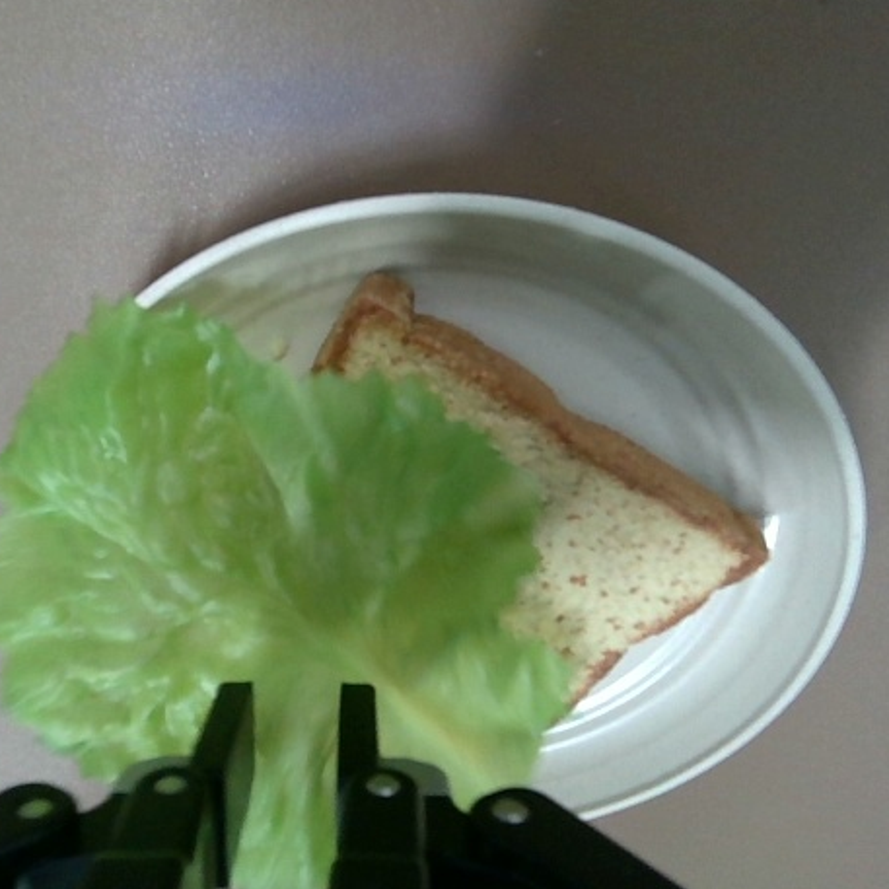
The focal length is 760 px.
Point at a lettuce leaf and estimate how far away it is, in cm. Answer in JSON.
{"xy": [216, 520], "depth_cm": 14.4}
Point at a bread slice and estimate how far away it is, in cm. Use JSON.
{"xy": [640, 541], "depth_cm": 18.1}
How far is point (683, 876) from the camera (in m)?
0.29
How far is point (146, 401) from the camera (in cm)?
14.3
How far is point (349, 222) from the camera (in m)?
0.15
